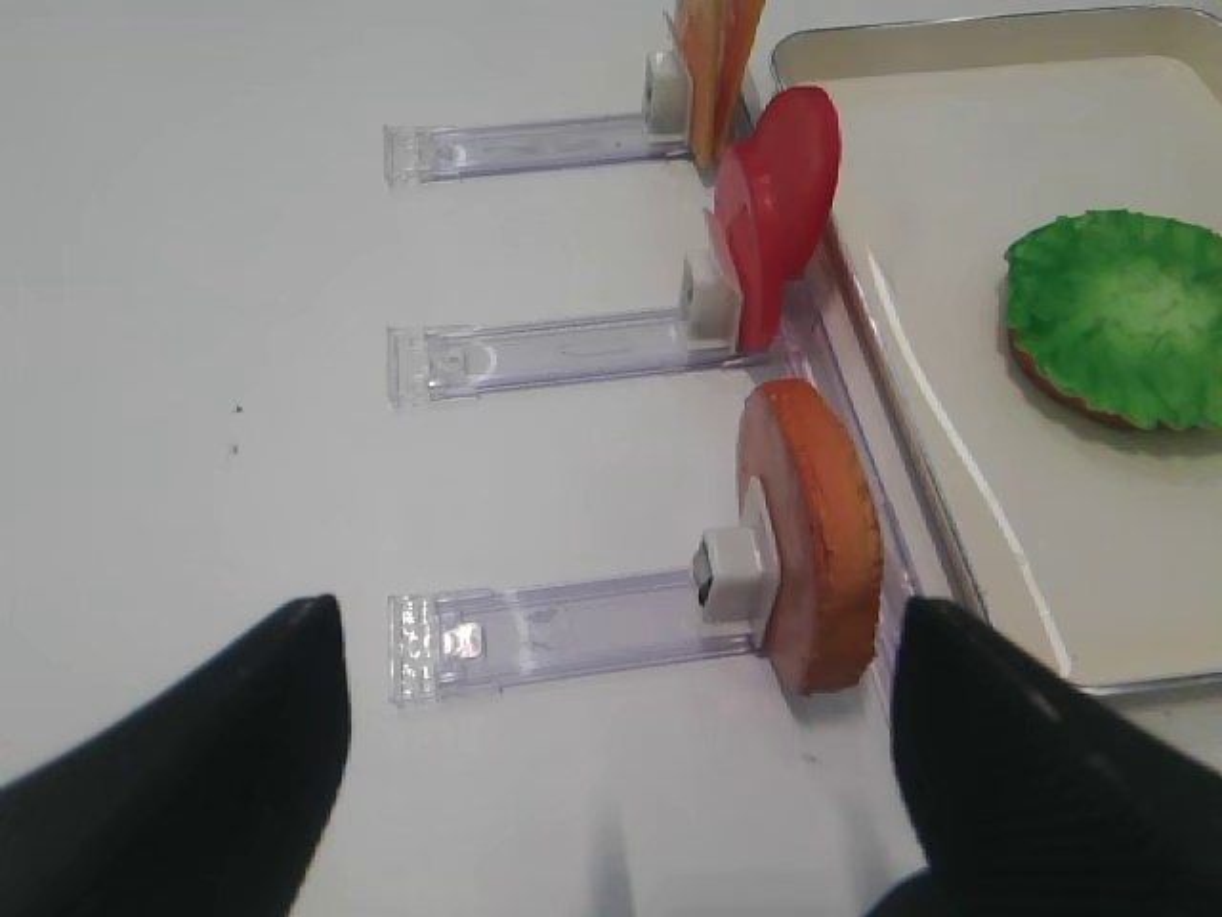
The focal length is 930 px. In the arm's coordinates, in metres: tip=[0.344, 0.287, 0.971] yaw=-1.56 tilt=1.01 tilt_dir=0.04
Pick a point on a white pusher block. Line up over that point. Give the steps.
White pusher block: pixel (730, 566)
Going straight down, the gripper lands at: (643, 899)
Error right in the image ≈ 0.031 m
Error up in the image ≈ 0.086 m
Image right, in the arm's axes = (cos(yaw), sin(yaw)) = (cos(-1.56), sin(-1.56)) = (0.011, -1.000)
Image up, in the arm's axes = (-sin(yaw), cos(yaw)) = (1.000, 0.011)
Move = error right · image right + error up · image up = 0.031 · (0.011, -1.000) + 0.086 · (1.000, 0.011) = (0.086, -0.030) m
Goal = tip + move = (0.344, 0.287) + (0.086, -0.030) = (0.430, 0.257) m
Length of the move = √(0.086² + (-0.030)²) = 0.091 m
Lined up before the move (within 0.02 m)? 0.091 ≥ 0.02, so no
